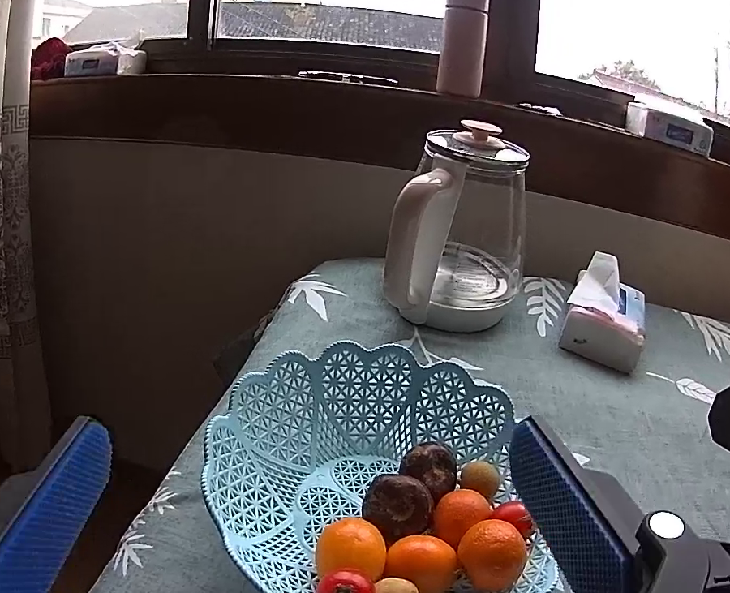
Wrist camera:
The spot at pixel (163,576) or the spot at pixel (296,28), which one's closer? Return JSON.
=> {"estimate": "spot at pixel (163,576)"}
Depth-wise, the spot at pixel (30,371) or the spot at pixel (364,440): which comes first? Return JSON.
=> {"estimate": "spot at pixel (364,440)"}
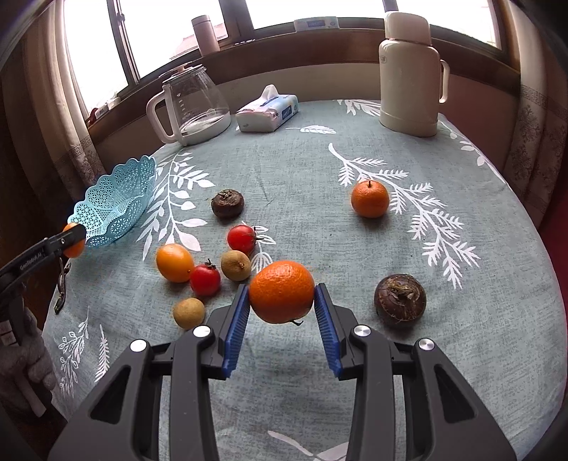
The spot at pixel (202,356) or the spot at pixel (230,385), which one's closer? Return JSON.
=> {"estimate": "spot at pixel (202,356)"}
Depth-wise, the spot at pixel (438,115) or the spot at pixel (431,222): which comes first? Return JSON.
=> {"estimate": "spot at pixel (431,222)"}
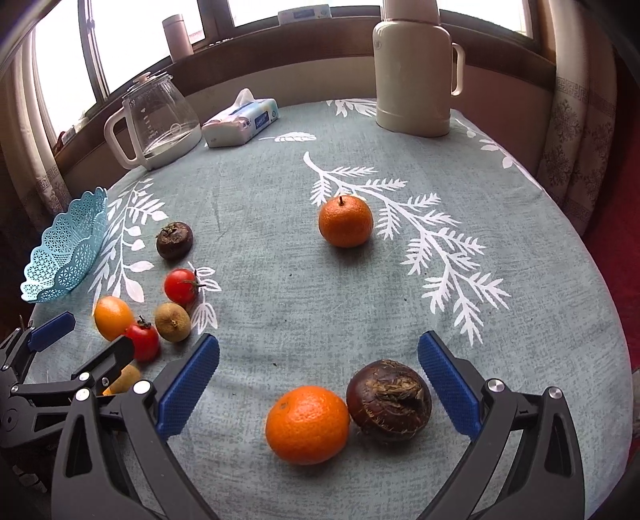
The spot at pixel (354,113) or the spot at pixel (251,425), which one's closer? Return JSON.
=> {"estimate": "spot at pixel (251,425)"}
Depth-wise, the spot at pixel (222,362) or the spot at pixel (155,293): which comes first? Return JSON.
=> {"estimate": "spot at pixel (222,362)"}
